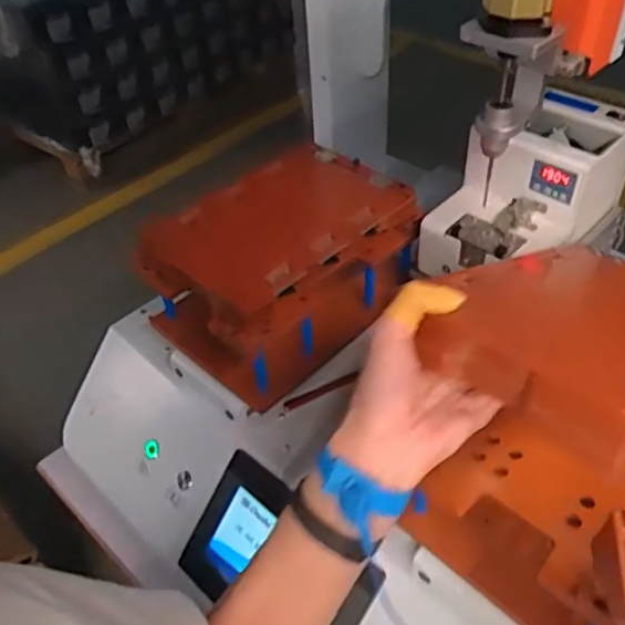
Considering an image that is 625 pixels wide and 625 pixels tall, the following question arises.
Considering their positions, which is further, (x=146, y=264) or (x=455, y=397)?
(x=146, y=264)

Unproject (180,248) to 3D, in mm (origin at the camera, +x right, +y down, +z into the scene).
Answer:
(-133, -65, 639)

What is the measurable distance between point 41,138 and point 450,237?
80.54 inches

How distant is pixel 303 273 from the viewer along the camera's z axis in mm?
598

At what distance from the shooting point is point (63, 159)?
2.203 meters

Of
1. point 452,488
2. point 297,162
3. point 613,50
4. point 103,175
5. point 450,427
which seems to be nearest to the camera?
point 450,427

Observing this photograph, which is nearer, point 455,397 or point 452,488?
point 455,397

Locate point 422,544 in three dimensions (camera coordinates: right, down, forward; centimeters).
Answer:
(9.4, 19.8, 53.2)

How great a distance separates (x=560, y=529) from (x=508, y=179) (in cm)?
33.5

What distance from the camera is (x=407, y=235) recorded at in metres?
0.672

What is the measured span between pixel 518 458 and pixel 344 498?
0.186m

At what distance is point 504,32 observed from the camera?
45.3 cm

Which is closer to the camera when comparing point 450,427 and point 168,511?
point 450,427

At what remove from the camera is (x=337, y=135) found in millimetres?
939

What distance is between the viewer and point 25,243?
198.4cm

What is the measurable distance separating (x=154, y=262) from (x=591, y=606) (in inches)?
18.67

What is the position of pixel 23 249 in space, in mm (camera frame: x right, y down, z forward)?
(-895, -196, 1969)

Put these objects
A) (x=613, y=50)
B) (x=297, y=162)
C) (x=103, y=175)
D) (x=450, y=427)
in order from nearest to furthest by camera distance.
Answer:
(x=450, y=427), (x=613, y=50), (x=297, y=162), (x=103, y=175)

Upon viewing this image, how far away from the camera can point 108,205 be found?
2.171 metres

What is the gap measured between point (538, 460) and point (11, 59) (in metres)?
2.220

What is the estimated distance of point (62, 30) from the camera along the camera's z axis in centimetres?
191.2

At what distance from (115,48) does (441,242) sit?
5.713 feet

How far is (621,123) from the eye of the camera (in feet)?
1.993
